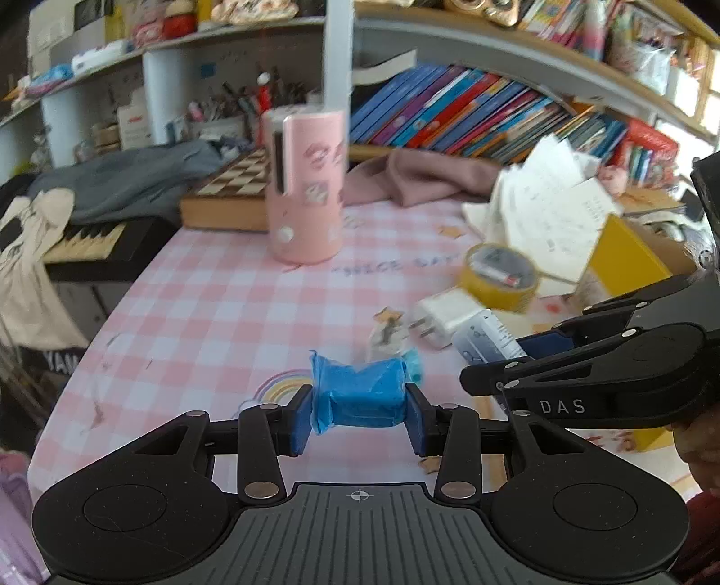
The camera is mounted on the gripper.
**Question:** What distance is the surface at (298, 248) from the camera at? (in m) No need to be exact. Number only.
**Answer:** 0.35

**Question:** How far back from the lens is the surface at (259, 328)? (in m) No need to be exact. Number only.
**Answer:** 0.29

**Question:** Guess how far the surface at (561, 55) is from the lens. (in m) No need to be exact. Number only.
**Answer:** 0.41

